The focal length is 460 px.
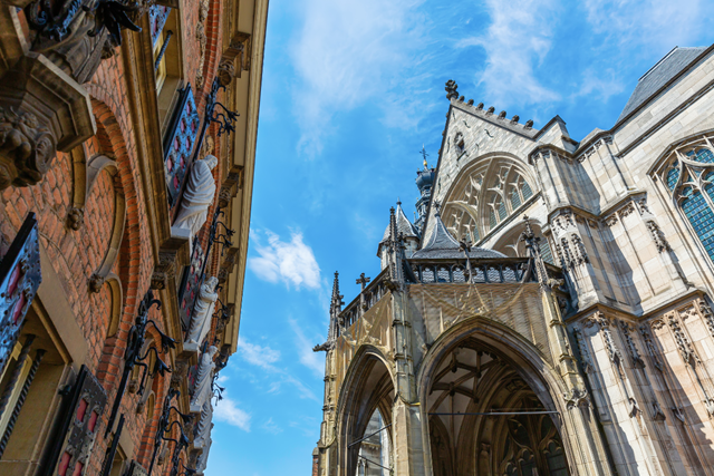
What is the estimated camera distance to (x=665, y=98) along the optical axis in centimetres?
1377

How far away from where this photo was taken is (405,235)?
76.0 feet

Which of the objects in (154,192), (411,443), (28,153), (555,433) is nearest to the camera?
(28,153)

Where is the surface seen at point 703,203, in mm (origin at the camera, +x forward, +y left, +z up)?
(12133, -9080, 907)

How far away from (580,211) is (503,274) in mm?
3215

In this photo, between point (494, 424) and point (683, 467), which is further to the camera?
point (494, 424)

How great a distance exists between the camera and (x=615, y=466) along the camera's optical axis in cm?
916

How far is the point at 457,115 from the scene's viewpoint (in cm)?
2369

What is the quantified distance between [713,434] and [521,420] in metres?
5.48

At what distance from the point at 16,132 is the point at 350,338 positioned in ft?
36.2

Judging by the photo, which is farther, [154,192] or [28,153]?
[154,192]

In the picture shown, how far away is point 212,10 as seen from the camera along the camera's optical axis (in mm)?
8133

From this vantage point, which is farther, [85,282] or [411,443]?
[411,443]

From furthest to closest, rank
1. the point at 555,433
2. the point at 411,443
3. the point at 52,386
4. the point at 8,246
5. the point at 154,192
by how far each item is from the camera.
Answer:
the point at 555,433 > the point at 411,443 > the point at 154,192 > the point at 52,386 > the point at 8,246

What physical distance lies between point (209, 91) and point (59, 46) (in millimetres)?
5871

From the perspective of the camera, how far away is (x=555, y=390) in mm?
9992

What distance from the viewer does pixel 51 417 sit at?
3400mm

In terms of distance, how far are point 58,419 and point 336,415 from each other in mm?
9093

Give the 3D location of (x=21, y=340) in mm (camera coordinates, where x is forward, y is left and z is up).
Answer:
(3262, 2362, -723)

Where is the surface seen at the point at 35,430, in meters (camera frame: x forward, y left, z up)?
(3.29, 2.28, -1.37)

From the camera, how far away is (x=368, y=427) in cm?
1814

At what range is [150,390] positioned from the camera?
6621mm

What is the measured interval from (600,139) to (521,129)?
154 inches
